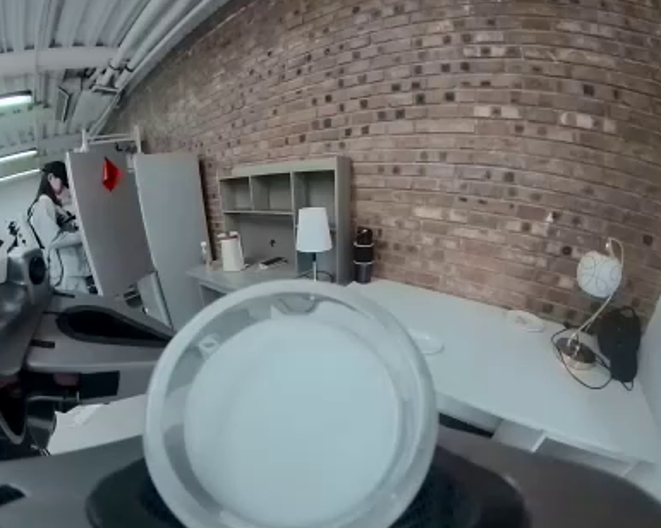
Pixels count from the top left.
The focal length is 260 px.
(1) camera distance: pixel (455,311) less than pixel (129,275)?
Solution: Yes
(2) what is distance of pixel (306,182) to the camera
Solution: ~1.33 m
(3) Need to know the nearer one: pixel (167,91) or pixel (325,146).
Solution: Pixel (325,146)
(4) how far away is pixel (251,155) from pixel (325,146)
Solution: ~0.55 m
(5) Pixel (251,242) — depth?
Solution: ~1.70 m
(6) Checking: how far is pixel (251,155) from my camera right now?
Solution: ~1.53 m
